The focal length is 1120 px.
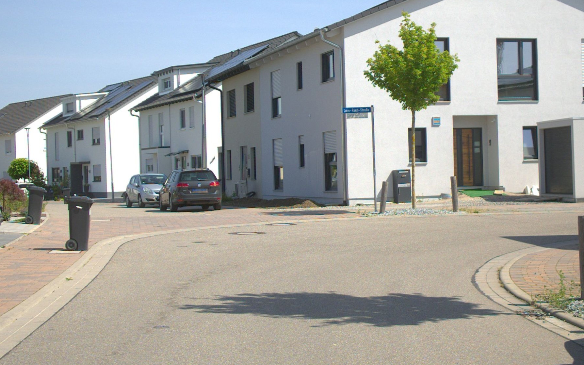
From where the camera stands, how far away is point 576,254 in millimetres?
18573

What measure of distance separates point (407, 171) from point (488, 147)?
4.14 metres

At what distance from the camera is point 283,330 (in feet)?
34.7

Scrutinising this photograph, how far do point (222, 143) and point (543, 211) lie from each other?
3393 cm

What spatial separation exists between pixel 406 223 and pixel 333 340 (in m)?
17.2

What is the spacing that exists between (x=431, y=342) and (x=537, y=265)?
7246 millimetres

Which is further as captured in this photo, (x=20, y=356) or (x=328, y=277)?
(x=328, y=277)

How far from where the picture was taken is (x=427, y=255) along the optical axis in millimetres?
18967

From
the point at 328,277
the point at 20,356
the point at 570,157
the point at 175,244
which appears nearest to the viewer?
the point at 20,356

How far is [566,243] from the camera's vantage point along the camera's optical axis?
70.4 feet

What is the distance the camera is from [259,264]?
17.4 m

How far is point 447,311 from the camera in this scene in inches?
477

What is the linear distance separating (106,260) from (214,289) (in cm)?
472

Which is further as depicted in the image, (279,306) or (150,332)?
(279,306)

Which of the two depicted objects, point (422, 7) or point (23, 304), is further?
point (422, 7)

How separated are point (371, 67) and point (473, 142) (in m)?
4.91

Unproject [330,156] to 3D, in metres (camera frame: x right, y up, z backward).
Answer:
(1.38, 0.93, -40.58)

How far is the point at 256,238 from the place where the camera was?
2324 cm

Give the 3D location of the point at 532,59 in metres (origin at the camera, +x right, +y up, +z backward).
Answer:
(8.52, 4.31, -39.55)

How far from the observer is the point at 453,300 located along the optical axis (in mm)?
13070

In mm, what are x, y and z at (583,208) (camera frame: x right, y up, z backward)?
(8324, -747, -31913)

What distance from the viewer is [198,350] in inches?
370

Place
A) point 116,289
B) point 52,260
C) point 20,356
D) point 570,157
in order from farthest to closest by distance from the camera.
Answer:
1. point 570,157
2. point 52,260
3. point 116,289
4. point 20,356
